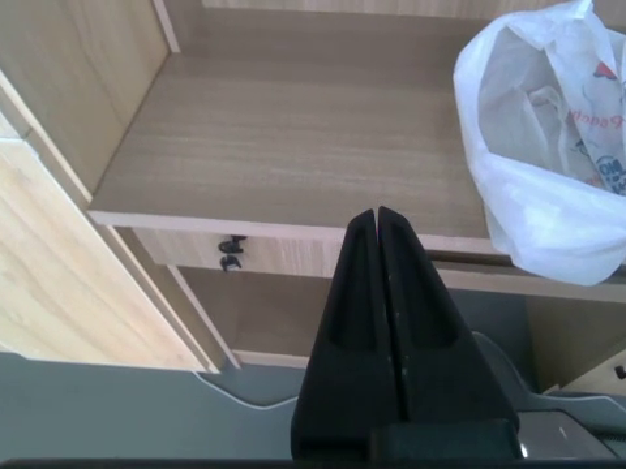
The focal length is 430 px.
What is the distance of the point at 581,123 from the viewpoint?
560 mm

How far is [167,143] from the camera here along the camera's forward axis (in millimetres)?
585

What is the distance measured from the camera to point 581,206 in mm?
398

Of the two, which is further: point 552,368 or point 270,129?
point 552,368

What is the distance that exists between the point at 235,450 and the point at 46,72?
0.894 meters

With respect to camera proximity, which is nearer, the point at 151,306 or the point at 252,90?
the point at 252,90

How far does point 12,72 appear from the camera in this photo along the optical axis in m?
0.415

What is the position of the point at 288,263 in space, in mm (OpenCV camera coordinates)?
(-32, 42, 606)

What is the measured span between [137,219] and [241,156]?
0.491 ft

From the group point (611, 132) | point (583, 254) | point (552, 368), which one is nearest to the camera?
point (583, 254)

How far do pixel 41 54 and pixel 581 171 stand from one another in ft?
2.059

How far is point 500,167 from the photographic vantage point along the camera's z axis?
17.19 inches

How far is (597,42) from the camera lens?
0.503m

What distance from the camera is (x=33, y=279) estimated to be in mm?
715

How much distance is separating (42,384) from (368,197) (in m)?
1.082

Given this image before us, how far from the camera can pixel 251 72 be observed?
67.3 cm

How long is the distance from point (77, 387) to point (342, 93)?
3.339ft

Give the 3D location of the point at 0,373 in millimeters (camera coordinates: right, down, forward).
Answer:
(-822, 367, 1170)

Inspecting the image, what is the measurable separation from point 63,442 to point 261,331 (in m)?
0.543

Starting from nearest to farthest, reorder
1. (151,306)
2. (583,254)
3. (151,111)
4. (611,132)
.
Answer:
(583,254), (611,132), (151,111), (151,306)

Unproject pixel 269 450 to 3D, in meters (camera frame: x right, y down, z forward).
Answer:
(-0.103, 0.516, 1.026)

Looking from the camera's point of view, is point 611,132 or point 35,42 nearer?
point 35,42

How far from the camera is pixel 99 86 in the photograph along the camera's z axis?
0.545 m
